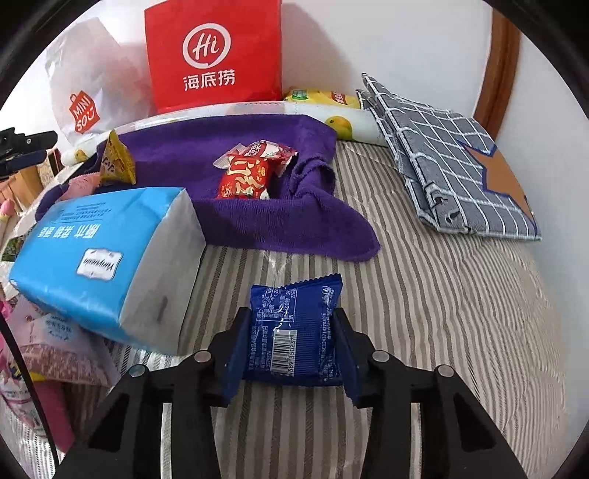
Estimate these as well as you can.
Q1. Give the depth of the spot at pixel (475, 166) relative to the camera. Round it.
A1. 0.23 meters

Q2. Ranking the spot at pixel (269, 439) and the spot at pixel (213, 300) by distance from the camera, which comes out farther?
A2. the spot at pixel (213, 300)

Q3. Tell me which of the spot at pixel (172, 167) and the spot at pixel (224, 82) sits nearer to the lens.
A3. the spot at pixel (172, 167)

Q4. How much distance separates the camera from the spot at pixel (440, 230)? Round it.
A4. 0.16 meters

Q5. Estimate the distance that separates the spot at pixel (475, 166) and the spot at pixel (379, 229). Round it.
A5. 0.24 meters

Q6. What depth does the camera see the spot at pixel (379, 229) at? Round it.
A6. 0.18 meters

